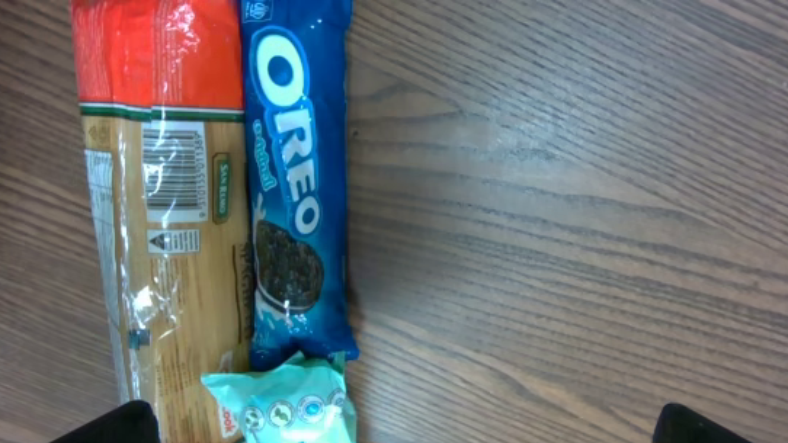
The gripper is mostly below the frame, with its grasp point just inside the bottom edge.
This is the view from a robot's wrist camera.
> What distance lies between the blue Oreo packet seen at (x=295, y=29) and the tips of the gripper? Tell me briefly.
Estimated at 17.3 centimetres.
> What distance lies between the orange cracker pack and the tips of the gripper? Tell me briefly.
Estimated at 18.3 centimetres.
